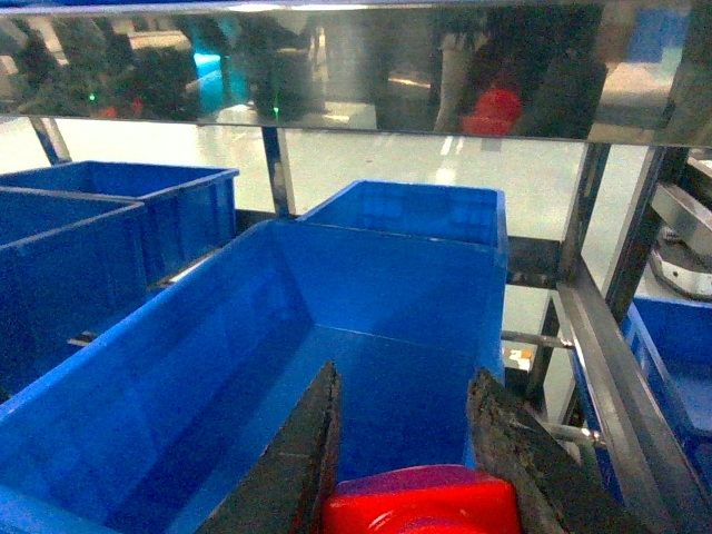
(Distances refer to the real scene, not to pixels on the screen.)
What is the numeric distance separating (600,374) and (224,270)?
1.727 feet

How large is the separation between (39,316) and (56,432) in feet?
1.177

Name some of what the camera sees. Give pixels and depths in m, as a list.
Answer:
- dark blue crate (167,367): 0.452 m
- red block (422,504): 0.070 m

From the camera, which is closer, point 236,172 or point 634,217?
point 634,217

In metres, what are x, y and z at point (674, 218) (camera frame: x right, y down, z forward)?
(0.520, -0.098, 0.737)

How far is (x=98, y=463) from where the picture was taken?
0.382 metres

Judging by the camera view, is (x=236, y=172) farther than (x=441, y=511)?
Yes

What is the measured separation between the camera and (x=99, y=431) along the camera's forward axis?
379mm

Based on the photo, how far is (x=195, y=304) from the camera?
1.584ft

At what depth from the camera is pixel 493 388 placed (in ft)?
0.285

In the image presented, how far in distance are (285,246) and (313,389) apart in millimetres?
560

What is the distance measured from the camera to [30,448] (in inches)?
12.64

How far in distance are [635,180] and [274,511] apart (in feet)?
3.073

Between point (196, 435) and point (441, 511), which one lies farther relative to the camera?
point (196, 435)

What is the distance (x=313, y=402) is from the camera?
8.3 cm

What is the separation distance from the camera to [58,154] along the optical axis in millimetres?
1193

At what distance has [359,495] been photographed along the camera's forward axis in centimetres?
7.4

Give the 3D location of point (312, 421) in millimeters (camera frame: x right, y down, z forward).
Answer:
(-9, 25, 77)
